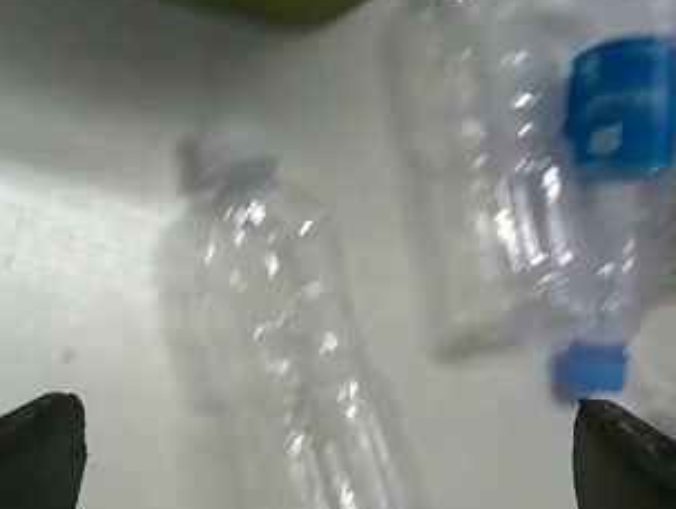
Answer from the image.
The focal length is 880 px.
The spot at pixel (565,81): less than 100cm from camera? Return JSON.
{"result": true}
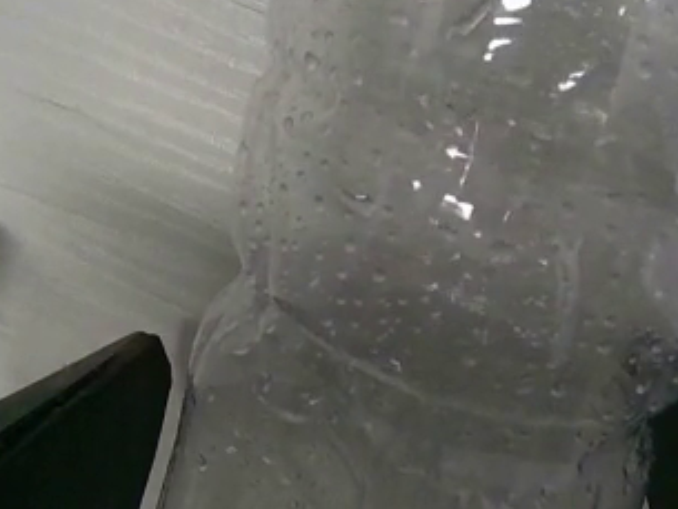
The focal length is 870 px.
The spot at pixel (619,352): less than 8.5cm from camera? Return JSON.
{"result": false}
